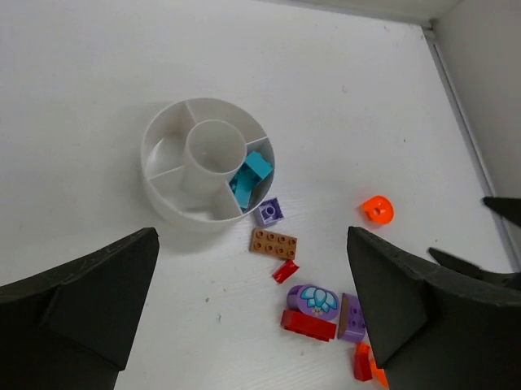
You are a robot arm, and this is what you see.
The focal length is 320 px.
A puck slides from the purple plate near 352,317 horizontally toward the right border of the image. Will it go over the image's central vertical line?
Answer: no
If this photo were cropped to just its right half, would most of the round dish near 167,207 survive the crop?
Answer: no
